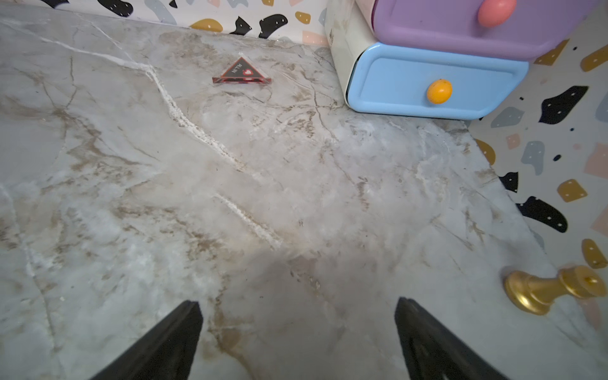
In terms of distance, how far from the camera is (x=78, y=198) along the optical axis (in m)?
0.164

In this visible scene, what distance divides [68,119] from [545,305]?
42.4 centimetres

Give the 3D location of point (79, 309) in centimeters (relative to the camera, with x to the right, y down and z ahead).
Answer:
(-13.3, 6.8, 12.8)

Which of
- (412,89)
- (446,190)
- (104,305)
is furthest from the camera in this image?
(412,89)

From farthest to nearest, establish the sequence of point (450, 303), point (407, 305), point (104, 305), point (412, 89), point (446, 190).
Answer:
point (412, 89) → point (446, 190) → point (450, 303) → point (104, 305) → point (407, 305)

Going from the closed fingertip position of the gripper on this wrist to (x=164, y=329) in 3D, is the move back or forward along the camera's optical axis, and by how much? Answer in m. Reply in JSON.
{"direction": "back", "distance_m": 0.021}

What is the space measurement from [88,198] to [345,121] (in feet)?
0.826

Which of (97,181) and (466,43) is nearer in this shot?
(97,181)

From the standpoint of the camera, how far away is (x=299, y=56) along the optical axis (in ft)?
1.064

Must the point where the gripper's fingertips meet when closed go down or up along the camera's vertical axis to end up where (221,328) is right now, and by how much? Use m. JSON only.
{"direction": "down", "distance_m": 0.030}

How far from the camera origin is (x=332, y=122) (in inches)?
9.94

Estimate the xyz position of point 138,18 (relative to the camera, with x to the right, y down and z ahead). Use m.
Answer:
(-0.265, -0.262, 0.351)

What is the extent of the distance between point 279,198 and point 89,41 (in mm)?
325

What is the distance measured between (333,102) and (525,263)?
242 mm

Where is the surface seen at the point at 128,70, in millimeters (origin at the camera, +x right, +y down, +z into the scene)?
(-204, -131, 254)

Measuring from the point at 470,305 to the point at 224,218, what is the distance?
0.199 meters

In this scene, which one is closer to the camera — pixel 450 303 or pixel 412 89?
pixel 450 303

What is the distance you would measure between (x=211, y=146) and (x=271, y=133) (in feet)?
0.205

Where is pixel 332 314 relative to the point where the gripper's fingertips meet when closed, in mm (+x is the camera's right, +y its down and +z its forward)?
(22, 29, 50)

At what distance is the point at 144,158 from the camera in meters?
0.192

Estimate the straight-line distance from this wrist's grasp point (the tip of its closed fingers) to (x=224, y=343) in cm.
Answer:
6.7

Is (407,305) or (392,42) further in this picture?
(392,42)

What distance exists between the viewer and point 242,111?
0.242 meters

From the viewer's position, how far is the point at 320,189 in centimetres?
19.9

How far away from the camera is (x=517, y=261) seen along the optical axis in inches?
7.32

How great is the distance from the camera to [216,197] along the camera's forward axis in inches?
7.10

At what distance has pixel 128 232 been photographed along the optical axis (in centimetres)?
15.6
